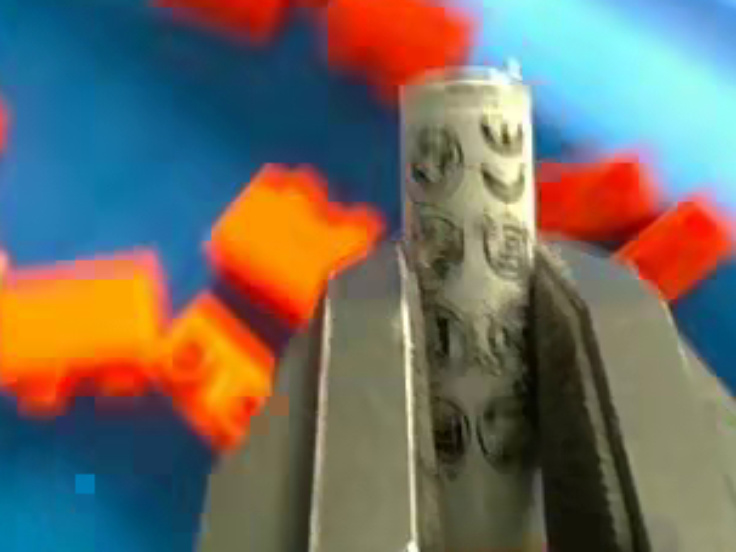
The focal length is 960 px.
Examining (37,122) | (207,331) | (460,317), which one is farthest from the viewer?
(37,122)

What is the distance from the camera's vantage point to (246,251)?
0.633 ft

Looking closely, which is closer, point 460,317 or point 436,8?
point 460,317

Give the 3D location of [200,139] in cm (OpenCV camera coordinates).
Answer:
(-3.8, -3.1, 21.8)

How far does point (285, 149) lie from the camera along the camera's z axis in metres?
0.22

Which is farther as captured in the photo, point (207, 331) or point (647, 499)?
point (207, 331)

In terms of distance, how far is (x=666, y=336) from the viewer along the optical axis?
0.07m

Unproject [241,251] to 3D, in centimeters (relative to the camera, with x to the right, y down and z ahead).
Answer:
(-2.5, -0.5, 19.3)

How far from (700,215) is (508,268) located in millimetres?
123

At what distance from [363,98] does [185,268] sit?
56 mm

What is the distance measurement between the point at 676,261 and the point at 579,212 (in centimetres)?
2.2

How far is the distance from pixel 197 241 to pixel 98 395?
0.04 m

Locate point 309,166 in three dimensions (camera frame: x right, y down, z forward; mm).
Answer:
(-13, -25, 214)

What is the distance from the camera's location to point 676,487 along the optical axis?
6.3cm

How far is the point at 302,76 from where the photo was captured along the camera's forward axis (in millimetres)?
222

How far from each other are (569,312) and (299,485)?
2.8cm

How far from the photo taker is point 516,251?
9.2 cm

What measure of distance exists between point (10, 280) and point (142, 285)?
0.03 m

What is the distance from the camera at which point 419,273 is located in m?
0.09

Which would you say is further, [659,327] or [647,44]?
[647,44]

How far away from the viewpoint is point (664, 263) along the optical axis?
199 mm

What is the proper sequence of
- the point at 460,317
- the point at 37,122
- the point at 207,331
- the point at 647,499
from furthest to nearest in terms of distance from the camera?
the point at 37,122
the point at 207,331
the point at 460,317
the point at 647,499

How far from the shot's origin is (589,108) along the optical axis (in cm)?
20.6
